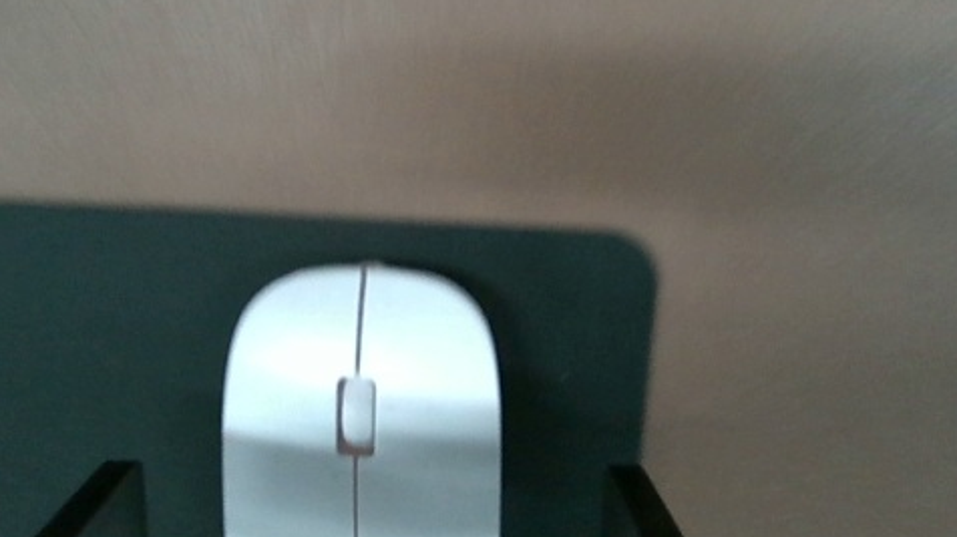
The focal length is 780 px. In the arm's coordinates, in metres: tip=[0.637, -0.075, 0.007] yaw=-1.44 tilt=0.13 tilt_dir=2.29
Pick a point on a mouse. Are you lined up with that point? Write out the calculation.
Mouse: pixel (358, 477)
Where the gripper would land: (373, 508)
Error right in the image: about -0.002 m
Error up in the image: about 0.010 m
Image right, in the arm's axes = (cos(yaw), sin(yaw)) = (cos(-1.44), sin(-1.44)) = (0.130, -0.991)
Image up, in the arm's axes = (-sin(yaw), cos(yaw)) = (0.991, 0.130)
Move = error right * image right + error up * image up = -0.002 * (0.130, -0.991) + 0.010 * (0.991, 0.130) = (0.010, 0.003) m
New position = tip + move = (0.637, -0.075) + (0.010, 0.003) = (0.647, -0.072) m
Length of the move = sqrt(0.010^2 + 0.003^2) = 0.010 m
Lined up (within 0.02 m)? 0.010 < 0.02, so yes
